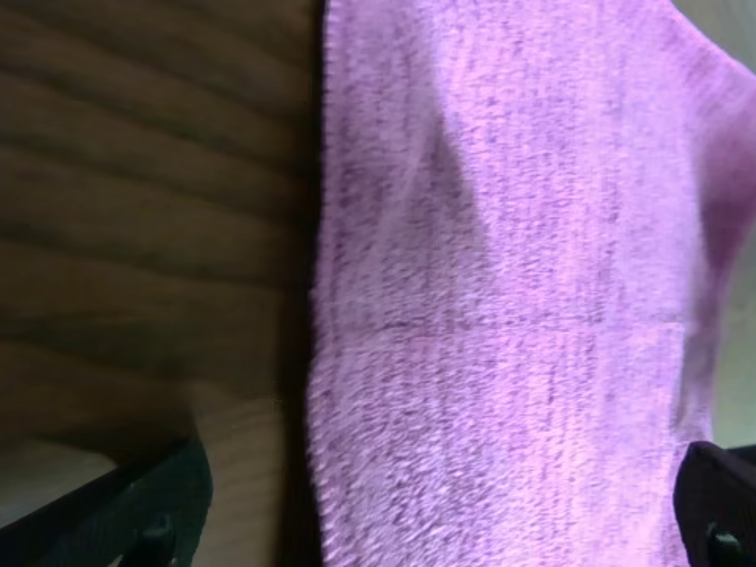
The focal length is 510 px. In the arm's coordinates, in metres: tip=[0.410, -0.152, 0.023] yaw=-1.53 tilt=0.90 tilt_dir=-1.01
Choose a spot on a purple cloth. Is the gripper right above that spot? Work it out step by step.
Purple cloth: pixel (561, 148)
Spot straight below the gripper: (321, 422)
Gap right in the image ≈ 0.100 m
Gap up in the image ≈ 0.077 m
Image right, in the arm's axes = (cos(yaw), sin(yaw)) = (cos(-1.53), sin(-1.53)) = (0.041, -0.999)
Image up, in the arm's axes = (-sin(yaw), cos(yaw)) = (0.999, 0.041)
Move = gap right × image right + gap up × image up = 0.100 × (0.041, -0.999) + 0.077 × (0.999, 0.041) = (0.081, -0.097) m
Target = tip + move = (0.410, -0.152) + (0.081, -0.097) = (0.491, -0.249) m
Distance to move = √(0.081² + (-0.097)²) = 0.126 m
Lined up (within 0.02 m)? 0.126 ≥ 0.02, so no
